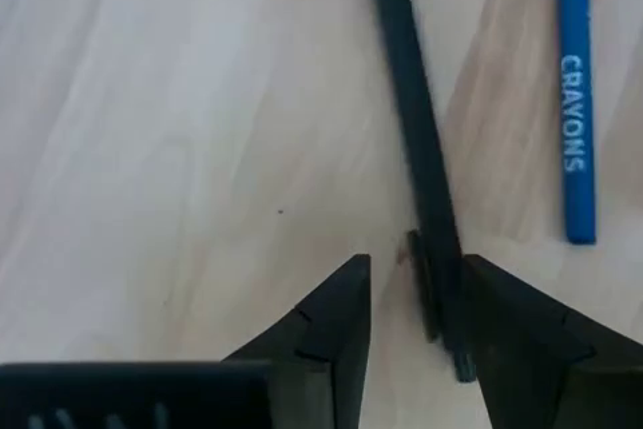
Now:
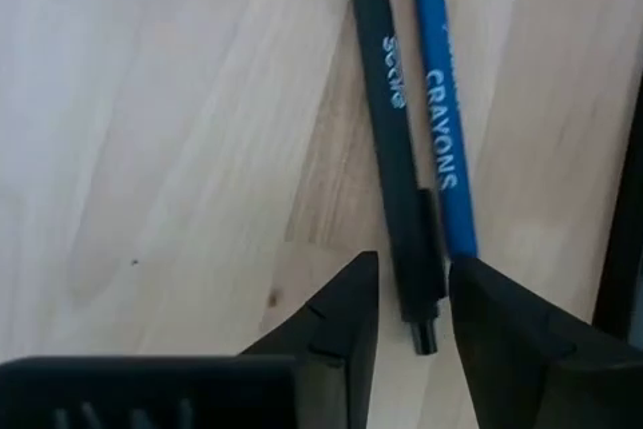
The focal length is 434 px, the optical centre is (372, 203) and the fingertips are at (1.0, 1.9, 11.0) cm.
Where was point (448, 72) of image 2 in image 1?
[585, 59]
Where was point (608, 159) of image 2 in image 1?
out of view
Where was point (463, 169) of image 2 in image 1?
[590, 153]
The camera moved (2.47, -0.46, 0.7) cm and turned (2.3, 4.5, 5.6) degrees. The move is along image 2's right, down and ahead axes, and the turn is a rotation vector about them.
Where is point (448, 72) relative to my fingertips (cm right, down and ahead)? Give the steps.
In image 1: (585, 59)
Lens distortion: small
With the camera's turn undone = (585, 59) rotated by (-2.3, -4.5, -5.6) degrees = (528, 65)
Shift in x = 528 − 448 = 80 px
Pixels from centre = 528 − 372 = 156 px
Depth = (focal length × move right − pixels from centre × move ahead) / shift = (434 × 2.47 − 156 × 0.7) / 80 = (1071.98 − 109.2) / 80 = 962.78 / 80 = 12.0 cm
Right of the camera = (x − centre x) × depth / focal length = (448 − 372) × 12.0 / 434 = 2.1 cm
Down from the camera = (y − centre y) × depth / focal length = (72 − 203) × 12.0 / 434 = -3.6 cm
Offset = (right, down, depth) − fingertips = (2.1, -3.6, 12.0) − (1.0, 1.9, 11.0) = (1.1, -5.5, 1.0) cm
Between the fingers? no
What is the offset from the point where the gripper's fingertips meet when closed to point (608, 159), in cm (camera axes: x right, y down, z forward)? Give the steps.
In image 1: out of view, so can't triangulate
Estimated depth ≈ 13.1 cm
Right of the camera = (x − centre x) × depth / focal length = (608 − 372) × 13.1 / 434 = 7.1 cm
Down from the camera = (y − centre y) × depth / focal length = (159 − 203) × 13.1 / 434 = -1.3 cm
Offset = (right, down, depth) − fingertips = (7.1, -1.3, 13.1) − (1.0, 1.9, 11.0) = (6.1, -3.2, 2.1) cm
Between the fingers? no
